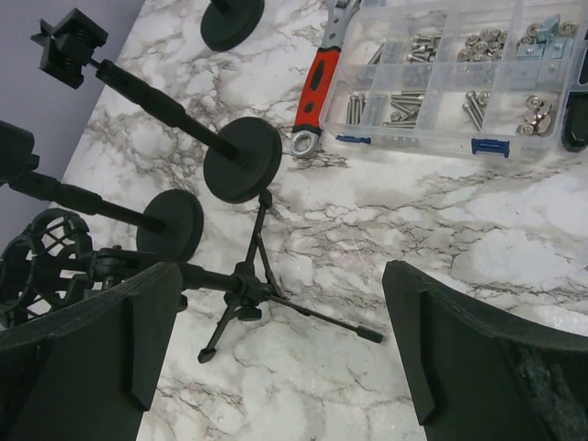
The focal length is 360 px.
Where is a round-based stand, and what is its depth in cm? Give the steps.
Pixel: (235, 181)
Endpoints: (219, 197), (267, 123)
Size in pixels = √((267 - 219)² + (197 - 123)²) = 88 px
Real size ≈ 10.4 cm
Distance = focal length · real size / size in pixels = 360 · 10.4 / 88 = 42.5 cm
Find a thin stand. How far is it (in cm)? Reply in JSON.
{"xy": [230, 20], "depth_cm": 51.1}
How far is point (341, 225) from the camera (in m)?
0.359
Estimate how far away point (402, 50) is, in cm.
37.2
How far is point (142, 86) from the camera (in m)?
0.308
